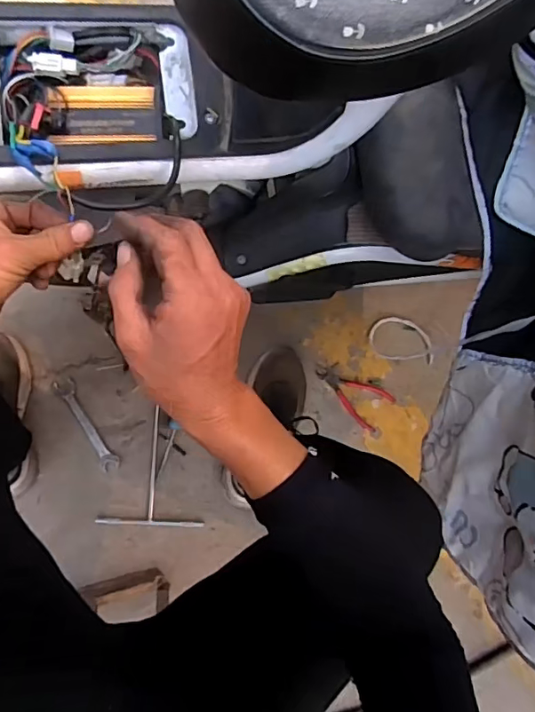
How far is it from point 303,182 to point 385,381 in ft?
1.62

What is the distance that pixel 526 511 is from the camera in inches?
20.14

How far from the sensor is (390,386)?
980 mm

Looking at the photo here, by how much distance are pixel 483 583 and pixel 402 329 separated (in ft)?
1.64

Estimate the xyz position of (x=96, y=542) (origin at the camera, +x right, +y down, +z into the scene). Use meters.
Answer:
(-0.304, 0.332, 0.912)

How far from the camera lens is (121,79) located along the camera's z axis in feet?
1.50

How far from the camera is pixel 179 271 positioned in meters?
0.29

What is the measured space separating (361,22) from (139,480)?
0.82 metres

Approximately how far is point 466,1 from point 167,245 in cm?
20.6

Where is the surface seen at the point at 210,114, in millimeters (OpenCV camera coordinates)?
(-50, -210, 439)

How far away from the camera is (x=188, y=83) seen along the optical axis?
44.2 cm

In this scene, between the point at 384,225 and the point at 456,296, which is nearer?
the point at 384,225

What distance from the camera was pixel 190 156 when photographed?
434 mm

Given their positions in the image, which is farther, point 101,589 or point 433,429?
point 101,589

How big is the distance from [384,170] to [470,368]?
0.986 feet

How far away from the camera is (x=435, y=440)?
0.74 meters

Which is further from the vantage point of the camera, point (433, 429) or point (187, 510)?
point (187, 510)

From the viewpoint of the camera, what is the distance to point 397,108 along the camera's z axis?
0.56m

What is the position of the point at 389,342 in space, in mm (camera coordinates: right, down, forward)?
(232, -26, 972)

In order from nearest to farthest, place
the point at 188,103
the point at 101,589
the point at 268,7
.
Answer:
the point at 268,7
the point at 188,103
the point at 101,589

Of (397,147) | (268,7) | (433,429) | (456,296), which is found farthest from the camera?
(456,296)

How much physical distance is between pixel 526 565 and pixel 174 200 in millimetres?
501

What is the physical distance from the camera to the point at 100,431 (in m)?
0.93
